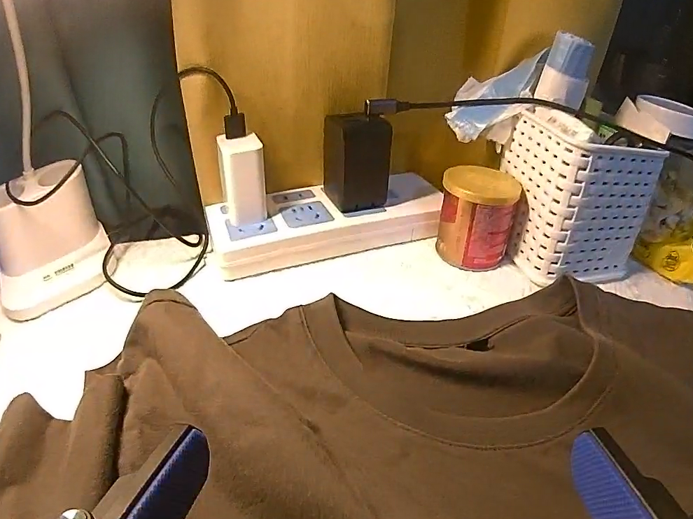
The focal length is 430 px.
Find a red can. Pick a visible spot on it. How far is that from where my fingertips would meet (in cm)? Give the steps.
Where the fingertips would meet: at (390, 421), depth: about 13.1 cm
Red can: at (479, 219), depth: about 28.7 cm
Forward = object depth - fingertip depth = 28.7 - 13.1 = 15.6 cm
Right of the fingertips: about 6.1 cm
Down from the fingertips: about -9.6 cm
Distance = sqrt(forward^2 + right^2 + down^2) = sqrt(15.6^2 + 6.1^2 + (-9.6)^2) = 19.3 cm
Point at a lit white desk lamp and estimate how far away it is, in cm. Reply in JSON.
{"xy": [43, 237], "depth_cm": 24.0}
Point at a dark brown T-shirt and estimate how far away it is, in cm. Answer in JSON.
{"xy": [395, 473], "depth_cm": 18.3}
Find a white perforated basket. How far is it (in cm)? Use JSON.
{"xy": [579, 194], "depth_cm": 25.3}
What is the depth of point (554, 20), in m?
0.243
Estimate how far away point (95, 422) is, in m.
0.156
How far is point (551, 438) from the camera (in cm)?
20.1
